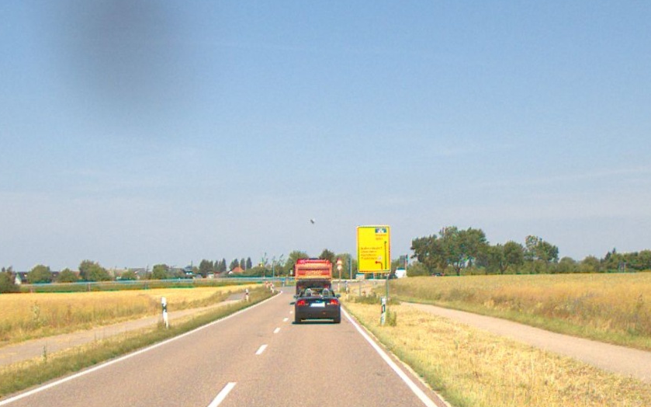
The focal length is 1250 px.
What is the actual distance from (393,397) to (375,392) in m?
0.60

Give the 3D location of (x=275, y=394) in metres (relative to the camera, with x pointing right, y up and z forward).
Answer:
(-0.70, -2.51, 17.20)

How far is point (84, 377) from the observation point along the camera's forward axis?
2118 centimetres

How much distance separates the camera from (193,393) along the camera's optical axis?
57.1ft

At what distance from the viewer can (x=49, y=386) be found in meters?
19.4

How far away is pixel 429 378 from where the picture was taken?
65.0 feet

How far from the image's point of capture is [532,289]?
6731 centimetres

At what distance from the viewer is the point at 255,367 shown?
893 inches

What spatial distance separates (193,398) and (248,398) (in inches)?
30.1

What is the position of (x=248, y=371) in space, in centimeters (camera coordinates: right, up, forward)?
(-133, -278, 2162)

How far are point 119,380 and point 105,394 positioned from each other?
2.60m

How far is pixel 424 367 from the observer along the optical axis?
2182 cm

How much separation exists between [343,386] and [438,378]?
5.25ft

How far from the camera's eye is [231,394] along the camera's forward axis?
17383mm

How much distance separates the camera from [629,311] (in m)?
37.7

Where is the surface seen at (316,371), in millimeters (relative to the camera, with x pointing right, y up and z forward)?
(-161, -2768, 21544)
